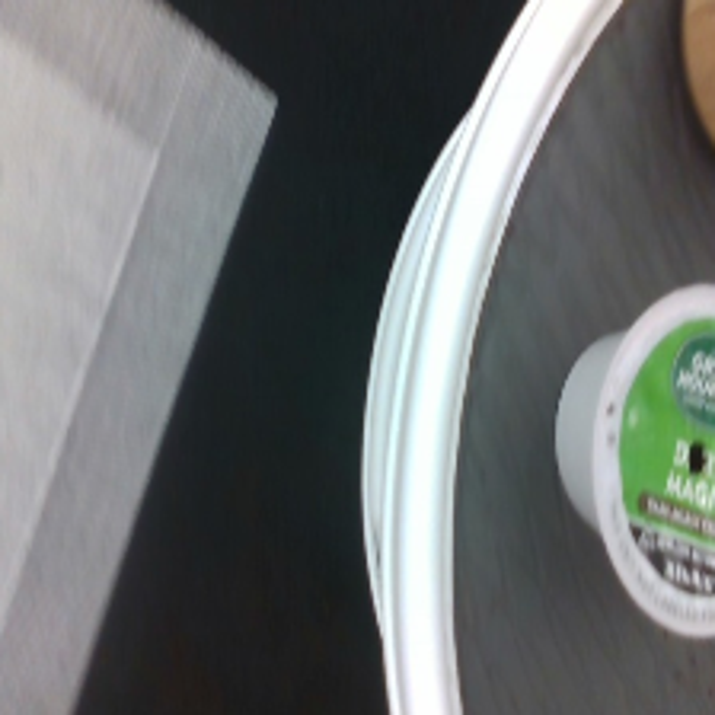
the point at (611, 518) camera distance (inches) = 7.0
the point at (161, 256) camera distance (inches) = 15.2
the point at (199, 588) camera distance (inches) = 15.1
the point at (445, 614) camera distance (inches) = 8.4
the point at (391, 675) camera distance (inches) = 8.8
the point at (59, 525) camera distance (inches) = 15.0
